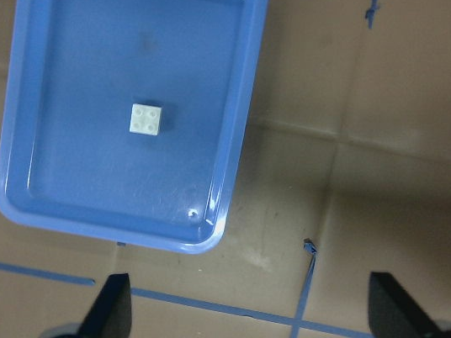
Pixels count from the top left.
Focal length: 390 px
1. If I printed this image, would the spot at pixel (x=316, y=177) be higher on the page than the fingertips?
Yes.
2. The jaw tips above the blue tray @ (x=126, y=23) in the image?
No.
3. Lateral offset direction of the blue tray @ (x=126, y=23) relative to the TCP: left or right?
Left.
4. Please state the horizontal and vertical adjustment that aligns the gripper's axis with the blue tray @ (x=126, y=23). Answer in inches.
Left by 4.9 inches; up by 6.1 inches.
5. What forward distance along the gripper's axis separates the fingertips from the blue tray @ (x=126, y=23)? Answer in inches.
12.1 inches.
